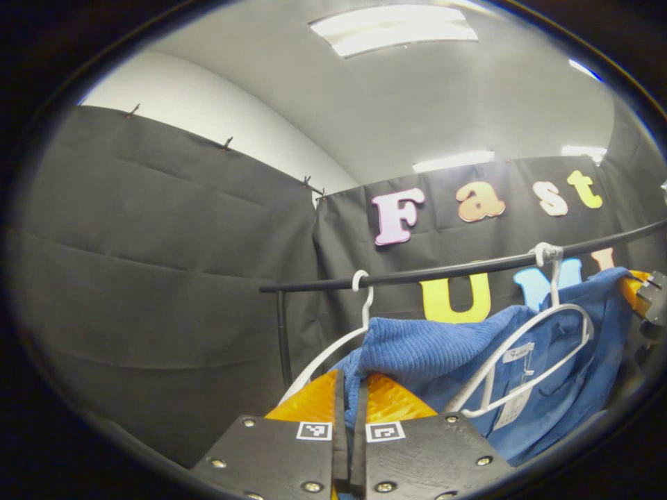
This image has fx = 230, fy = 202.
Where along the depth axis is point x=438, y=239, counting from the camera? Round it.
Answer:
91 cm
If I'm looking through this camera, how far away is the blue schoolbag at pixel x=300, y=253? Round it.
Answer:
not in view
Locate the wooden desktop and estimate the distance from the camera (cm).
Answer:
no wooden desktop in view
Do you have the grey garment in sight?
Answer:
no
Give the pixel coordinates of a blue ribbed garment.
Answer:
x=455, y=347
